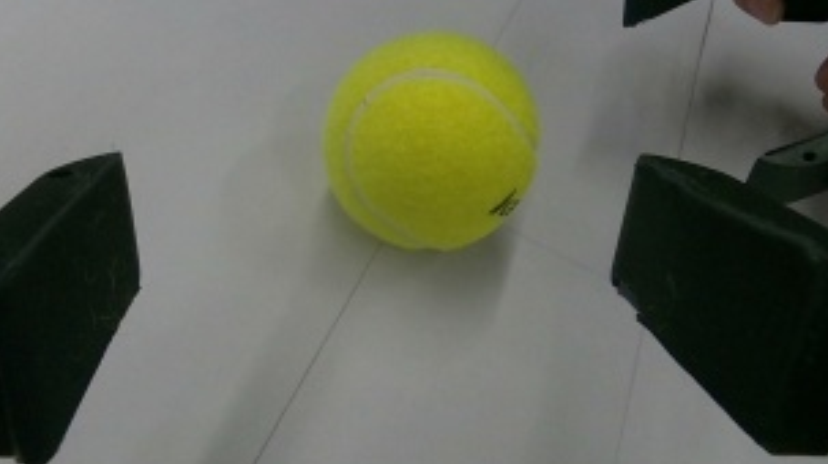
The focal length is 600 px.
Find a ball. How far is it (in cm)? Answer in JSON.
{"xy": [435, 140], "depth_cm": 15.5}
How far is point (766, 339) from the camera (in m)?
0.071
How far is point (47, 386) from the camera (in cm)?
7.7
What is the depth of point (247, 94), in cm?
23.1
